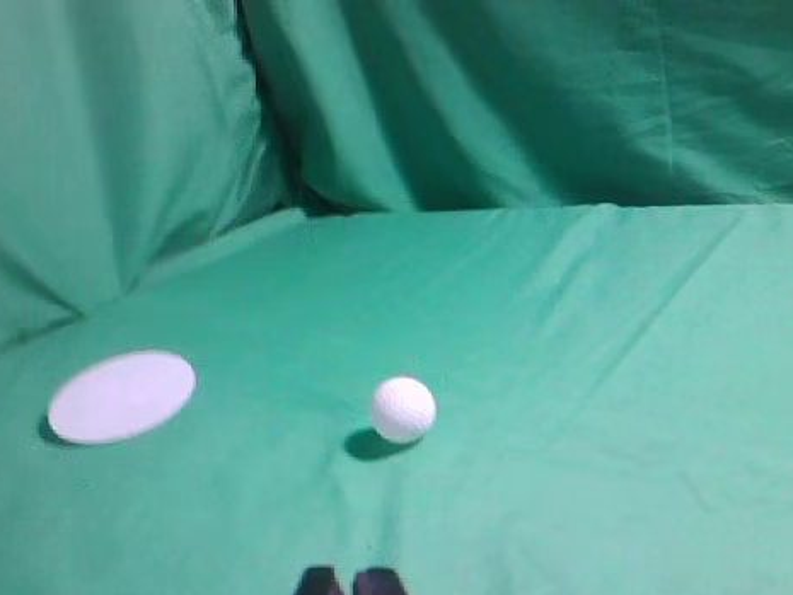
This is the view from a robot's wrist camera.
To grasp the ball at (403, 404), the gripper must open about 1.5 in.
